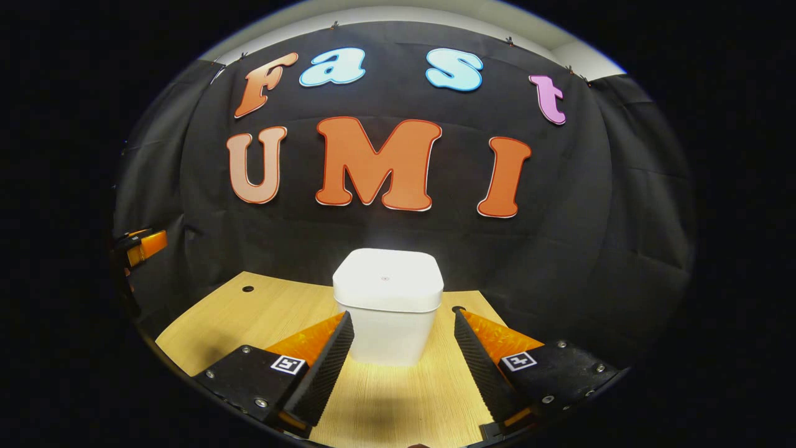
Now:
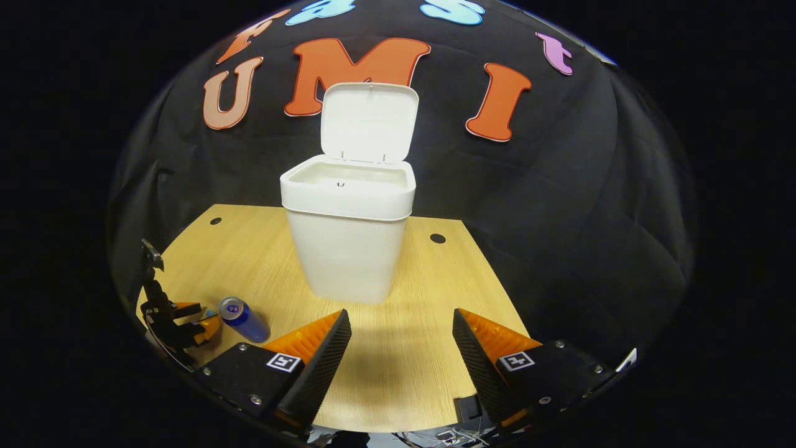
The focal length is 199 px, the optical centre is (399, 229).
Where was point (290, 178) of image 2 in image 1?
[338, 274]
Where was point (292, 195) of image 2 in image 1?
[343, 293]
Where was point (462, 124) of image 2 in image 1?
[474, 207]
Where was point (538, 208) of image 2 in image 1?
[548, 268]
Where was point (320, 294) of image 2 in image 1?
[359, 360]
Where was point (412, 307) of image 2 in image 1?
[440, 371]
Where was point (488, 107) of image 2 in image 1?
[496, 186]
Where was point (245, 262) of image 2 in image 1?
[281, 331]
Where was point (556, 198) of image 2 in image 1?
[564, 256]
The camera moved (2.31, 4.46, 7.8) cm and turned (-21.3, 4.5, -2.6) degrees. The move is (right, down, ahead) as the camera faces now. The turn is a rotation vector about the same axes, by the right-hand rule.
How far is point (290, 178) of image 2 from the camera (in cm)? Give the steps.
Match in image 1: (338, 274)
Lens distortion: too large to triangulate
Depth by eye ≈ 23.5 cm
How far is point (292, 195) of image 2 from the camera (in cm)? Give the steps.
Match in image 1: (343, 293)
Lens distortion: too large to triangulate
Depth by eye ≈ 22.3 cm
